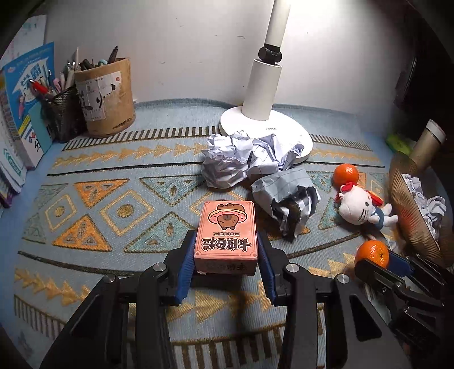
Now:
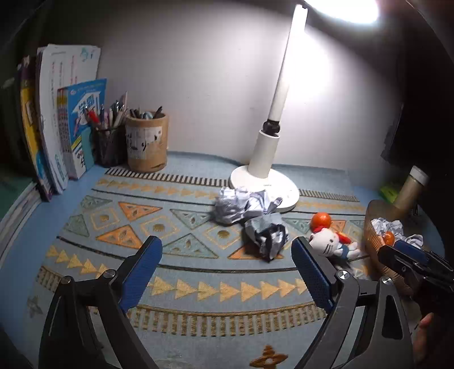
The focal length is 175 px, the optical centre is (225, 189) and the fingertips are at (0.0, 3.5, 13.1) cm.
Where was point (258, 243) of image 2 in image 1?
[278, 217]
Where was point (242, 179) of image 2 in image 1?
[236, 124]
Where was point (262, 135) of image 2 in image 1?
[258, 65]
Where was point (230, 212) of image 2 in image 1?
[227, 171]
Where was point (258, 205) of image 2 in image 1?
[267, 157]
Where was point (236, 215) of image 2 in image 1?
[237, 175]
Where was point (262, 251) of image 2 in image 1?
[283, 228]
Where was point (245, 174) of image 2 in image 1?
[239, 117]
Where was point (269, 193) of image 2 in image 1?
[279, 139]
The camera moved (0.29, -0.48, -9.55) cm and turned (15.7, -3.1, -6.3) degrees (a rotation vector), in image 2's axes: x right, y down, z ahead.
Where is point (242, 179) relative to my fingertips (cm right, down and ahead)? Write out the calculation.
In image 1: (236, 124)
Lens distortion: small
With the camera's turn undone = (236, 124) rotated by (-15.7, 3.1, 6.3) degrees = (249, 176)
Disparity in x = 249 - 242 = 7 px, too small to triangulate
Estimated depth: about 36.6 cm
Right of the camera = (x - centre x) * depth / focal length = (242 - 225) * 36.6 / 175 = 3.6 cm
Down from the camera = (y - centre y) * depth / focal length = (179 - 189) * 36.6 / 175 = -2.1 cm
From the fingertips = (right, down, depth) - fingertips = (3.6, -2.1, 36.6) - (0.0, 3.5, 13.1) = (3.6, -5.6, 23.5) cm
Would closing now pinch that exact spot? no
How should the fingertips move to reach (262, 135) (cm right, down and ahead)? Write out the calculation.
In image 1: (258, 65)
Lens distortion: too large to triangulate
Estimated depth: about 33.7 cm
Right of the camera: about 7.5 cm
Down from the camera: about -10.9 cm
From the fingertips = (right, down, depth) - fingertips = (7.5, -10.9, 33.7) - (0.0, 3.5, 13.1) = (7.5, -14.4, 20.6) cm
Would closing now pinch that exact spot? no
